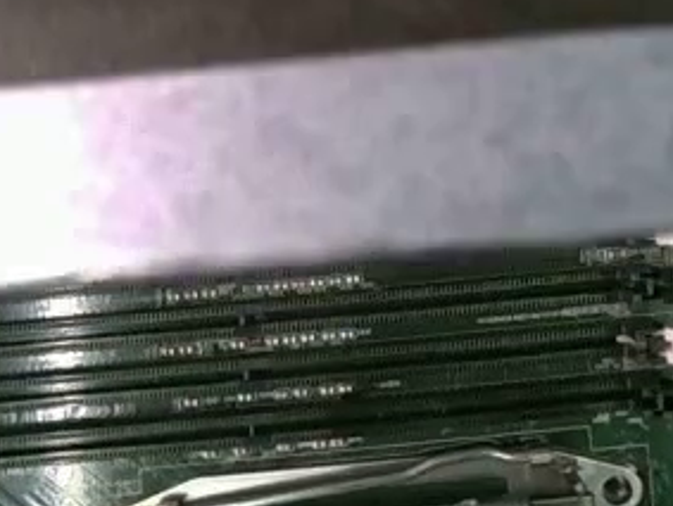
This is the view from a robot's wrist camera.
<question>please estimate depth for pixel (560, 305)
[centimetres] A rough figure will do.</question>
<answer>That's 17 cm.</answer>
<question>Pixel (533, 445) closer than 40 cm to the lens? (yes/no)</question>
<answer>Yes.</answer>
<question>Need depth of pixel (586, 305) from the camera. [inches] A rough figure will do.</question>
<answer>About 7 in.</answer>
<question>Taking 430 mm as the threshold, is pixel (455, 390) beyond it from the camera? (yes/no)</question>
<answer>No.</answer>
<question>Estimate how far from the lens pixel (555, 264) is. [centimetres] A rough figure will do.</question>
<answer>Estimated at 17 cm.</answer>
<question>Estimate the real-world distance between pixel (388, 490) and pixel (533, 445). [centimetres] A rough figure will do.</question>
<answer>Best guess: 3 cm.</answer>
